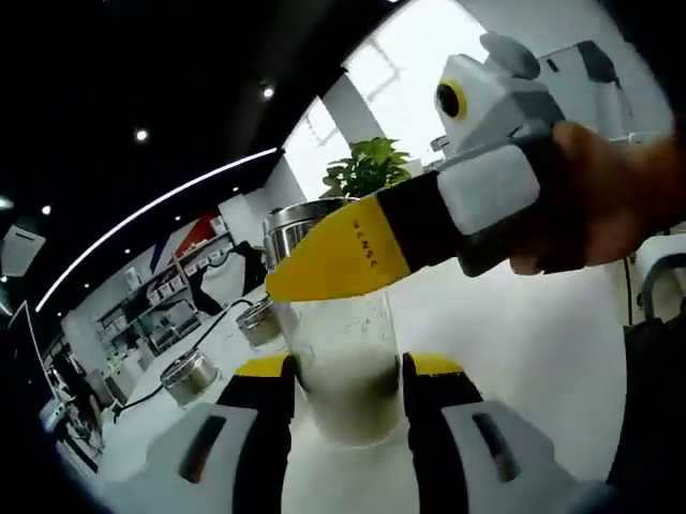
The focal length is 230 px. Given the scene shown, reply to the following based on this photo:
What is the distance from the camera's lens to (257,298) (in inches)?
30.09

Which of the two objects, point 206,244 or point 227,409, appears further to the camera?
point 206,244

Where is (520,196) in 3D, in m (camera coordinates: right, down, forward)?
(0.050, -0.018, 0.052)

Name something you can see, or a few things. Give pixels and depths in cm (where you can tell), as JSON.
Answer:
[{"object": "bottle", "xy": [341, 369], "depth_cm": 8.3}, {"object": "black cable", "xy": [211, 327]}, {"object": "green plant", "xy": [367, 169], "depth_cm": 86.1}, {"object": "white table", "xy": [515, 353], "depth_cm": 10.3}]

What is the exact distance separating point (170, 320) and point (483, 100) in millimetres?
5086

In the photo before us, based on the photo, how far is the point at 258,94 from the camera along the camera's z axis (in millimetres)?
2358

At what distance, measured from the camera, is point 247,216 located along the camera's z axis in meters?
4.827

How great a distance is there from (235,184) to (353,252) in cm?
573.6

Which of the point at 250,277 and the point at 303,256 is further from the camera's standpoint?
the point at 250,277

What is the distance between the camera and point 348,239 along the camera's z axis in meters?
0.064

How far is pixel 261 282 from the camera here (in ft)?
3.645

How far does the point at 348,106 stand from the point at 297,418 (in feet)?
10.385

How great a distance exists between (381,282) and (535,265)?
9.5 centimetres

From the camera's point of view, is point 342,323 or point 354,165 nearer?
point 342,323

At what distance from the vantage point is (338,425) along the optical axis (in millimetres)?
86

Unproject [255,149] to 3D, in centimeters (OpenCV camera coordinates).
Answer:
(-188.7, -212.6, 385.8)

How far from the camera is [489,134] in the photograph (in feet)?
0.300

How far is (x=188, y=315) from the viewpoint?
3315 millimetres
